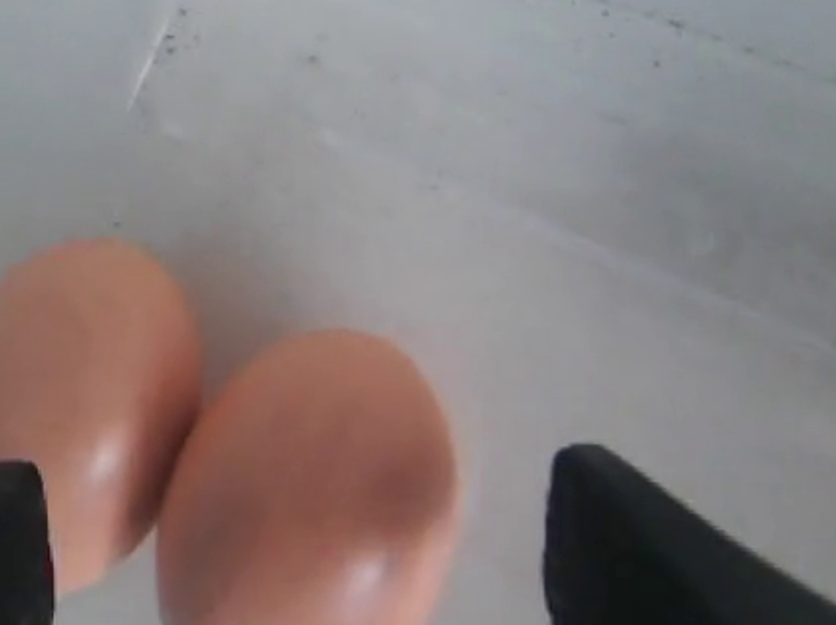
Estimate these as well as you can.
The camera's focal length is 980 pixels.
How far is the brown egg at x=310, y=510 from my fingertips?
0.8 cm

